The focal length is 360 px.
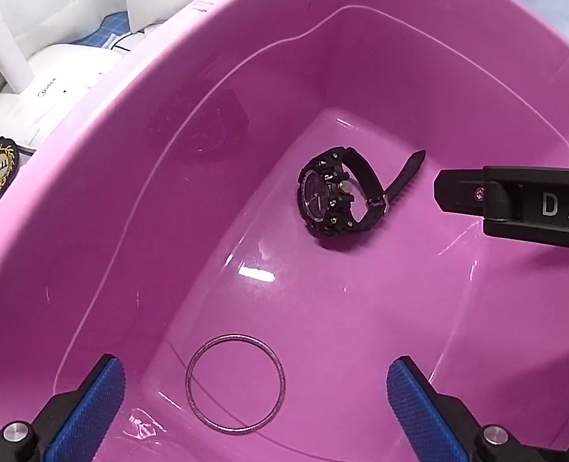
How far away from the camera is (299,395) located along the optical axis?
0.793 ft

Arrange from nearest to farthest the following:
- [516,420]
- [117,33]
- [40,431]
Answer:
[40,431], [516,420], [117,33]

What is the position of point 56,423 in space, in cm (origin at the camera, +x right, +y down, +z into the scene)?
(-5.6, 4.7, 6.6)

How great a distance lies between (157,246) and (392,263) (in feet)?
0.622

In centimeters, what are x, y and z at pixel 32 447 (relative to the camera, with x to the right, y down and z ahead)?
(-5.8, 5.0, 5.7)

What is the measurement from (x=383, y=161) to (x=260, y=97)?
156 mm

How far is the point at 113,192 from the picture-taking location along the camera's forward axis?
11.9 cm

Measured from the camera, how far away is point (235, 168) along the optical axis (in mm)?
220

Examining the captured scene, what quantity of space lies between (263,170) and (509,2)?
0.219 meters

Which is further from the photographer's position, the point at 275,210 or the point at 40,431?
the point at 275,210

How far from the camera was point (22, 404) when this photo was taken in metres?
0.098

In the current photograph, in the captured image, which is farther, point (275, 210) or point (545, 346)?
point (275, 210)

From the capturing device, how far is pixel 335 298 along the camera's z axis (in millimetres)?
269

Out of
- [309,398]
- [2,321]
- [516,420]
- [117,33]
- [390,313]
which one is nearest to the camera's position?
[2,321]

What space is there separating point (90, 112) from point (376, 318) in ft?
0.790

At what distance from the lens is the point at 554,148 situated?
8.46 inches

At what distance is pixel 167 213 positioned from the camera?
0.547 feet

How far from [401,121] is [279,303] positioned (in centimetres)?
18.7

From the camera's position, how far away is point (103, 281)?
13.7 centimetres

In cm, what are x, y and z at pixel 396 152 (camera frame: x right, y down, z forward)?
(10.4, -7.3, 31.8)

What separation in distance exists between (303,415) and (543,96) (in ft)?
0.955

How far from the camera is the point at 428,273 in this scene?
0.943 feet

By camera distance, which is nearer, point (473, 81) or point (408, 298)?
point (473, 81)
